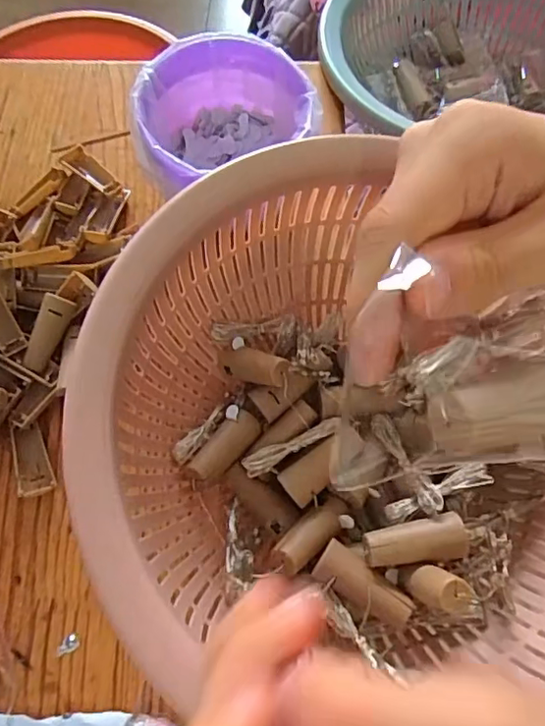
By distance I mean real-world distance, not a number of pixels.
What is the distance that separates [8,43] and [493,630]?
2.661 ft

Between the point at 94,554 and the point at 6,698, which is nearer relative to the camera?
the point at 94,554

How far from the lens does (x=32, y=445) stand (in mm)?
357

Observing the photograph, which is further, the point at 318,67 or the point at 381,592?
the point at 318,67

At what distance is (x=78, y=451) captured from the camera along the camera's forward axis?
0.756 ft

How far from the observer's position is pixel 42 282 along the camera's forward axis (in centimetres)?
37.6

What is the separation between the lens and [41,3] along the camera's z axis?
1157mm

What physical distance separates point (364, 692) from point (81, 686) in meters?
0.25

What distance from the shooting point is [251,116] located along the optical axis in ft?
1.30

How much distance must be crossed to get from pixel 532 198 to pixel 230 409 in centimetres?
21.8

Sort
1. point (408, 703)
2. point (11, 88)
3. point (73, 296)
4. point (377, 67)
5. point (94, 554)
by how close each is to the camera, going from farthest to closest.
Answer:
point (377, 67) > point (11, 88) > point (73, 296) > point (94, 554) > point (408, 703)

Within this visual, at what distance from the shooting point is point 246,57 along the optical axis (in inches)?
14.30

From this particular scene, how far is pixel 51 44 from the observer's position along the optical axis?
70.9 cm

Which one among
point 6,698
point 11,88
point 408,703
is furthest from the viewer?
point 11,88

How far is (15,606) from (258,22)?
2.240 feet

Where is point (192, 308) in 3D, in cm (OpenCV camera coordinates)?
(-4.5, -3.1, 31.4)

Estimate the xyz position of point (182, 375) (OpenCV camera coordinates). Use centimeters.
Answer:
(-5.2, 0.6, 32.3)

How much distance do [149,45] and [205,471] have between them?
2.042 feet

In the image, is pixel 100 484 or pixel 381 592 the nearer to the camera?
pixel 100 484

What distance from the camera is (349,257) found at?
35.3 centimetres

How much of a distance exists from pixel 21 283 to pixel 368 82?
358 millimetres

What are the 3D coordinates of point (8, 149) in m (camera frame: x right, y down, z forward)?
(-0.205, -0.167, 0.428)

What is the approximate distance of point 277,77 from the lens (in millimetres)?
362
